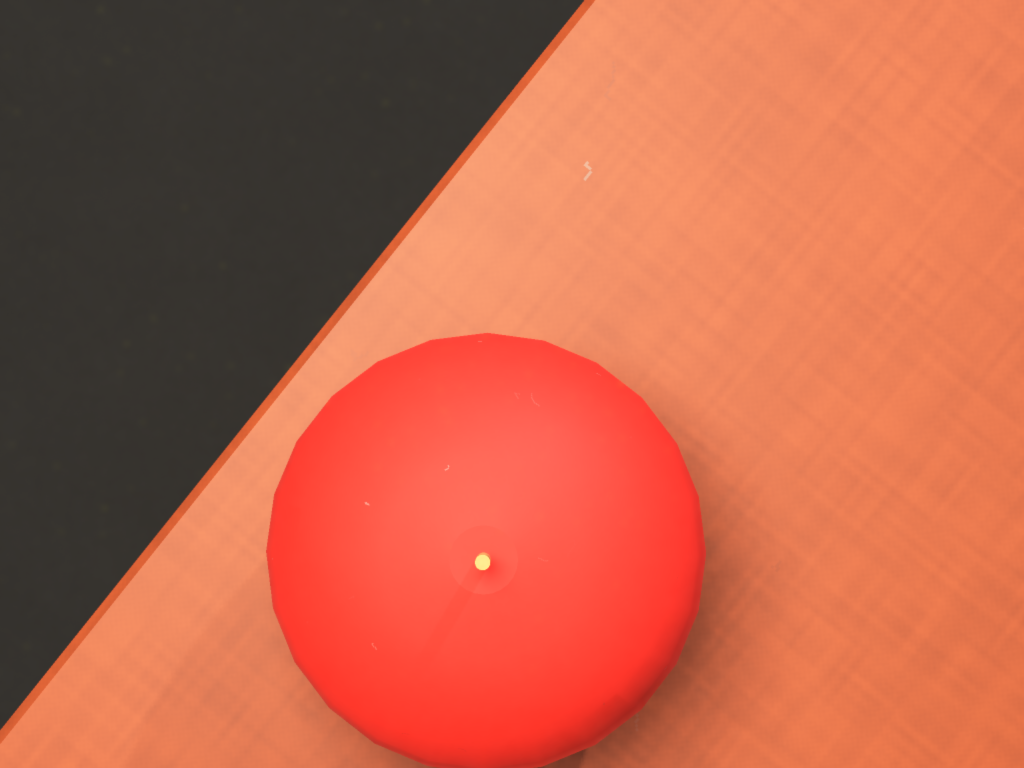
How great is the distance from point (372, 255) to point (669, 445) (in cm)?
88.6

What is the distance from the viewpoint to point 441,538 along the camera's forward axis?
0.36 metres

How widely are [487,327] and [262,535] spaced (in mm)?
63

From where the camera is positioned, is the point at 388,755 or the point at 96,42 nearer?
the point at 388,755

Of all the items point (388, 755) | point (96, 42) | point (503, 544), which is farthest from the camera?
point (96, 42)

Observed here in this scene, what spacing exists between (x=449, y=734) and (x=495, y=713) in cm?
1.0

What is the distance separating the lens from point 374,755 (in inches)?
17.23

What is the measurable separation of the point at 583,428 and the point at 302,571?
0.06 metres

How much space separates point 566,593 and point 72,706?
126 millimetres

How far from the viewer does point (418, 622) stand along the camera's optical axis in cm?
36.6

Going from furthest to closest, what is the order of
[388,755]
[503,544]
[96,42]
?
[96,42], [388,755], [503,544]

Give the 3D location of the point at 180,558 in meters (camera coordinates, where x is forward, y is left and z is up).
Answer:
(0.439, 0.068, -0.036)

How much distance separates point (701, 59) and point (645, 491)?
11.0 centimetres

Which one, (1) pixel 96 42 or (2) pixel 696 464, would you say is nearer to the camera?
(2) pixel 696 464

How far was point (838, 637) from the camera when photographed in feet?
1.44

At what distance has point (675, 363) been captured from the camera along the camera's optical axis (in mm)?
441

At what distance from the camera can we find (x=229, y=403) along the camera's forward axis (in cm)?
126.2

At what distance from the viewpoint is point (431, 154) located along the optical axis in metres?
1.27

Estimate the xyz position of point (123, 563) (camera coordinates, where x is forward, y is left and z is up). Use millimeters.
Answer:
(1259, 227, -105)

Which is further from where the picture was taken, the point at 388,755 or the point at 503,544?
the point at 388,755

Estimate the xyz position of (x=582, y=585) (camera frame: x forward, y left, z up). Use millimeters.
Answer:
(367, -12, -34)

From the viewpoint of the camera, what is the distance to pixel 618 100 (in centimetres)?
44.3

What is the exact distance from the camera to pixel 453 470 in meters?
0.37
